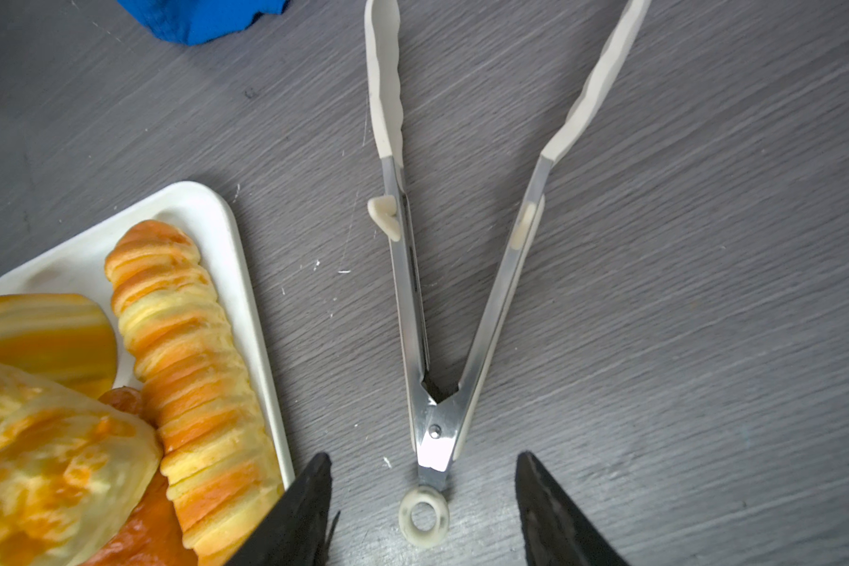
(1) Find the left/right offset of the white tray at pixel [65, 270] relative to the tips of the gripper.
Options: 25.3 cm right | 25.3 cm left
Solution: 25.3 cm left
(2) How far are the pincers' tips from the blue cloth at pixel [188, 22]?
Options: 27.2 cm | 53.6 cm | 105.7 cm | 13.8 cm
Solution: 27.2 cm
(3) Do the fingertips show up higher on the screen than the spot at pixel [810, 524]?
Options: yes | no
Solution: yes
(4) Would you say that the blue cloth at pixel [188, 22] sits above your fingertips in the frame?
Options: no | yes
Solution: yes
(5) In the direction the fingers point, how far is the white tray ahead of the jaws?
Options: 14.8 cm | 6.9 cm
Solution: 14.8 cm
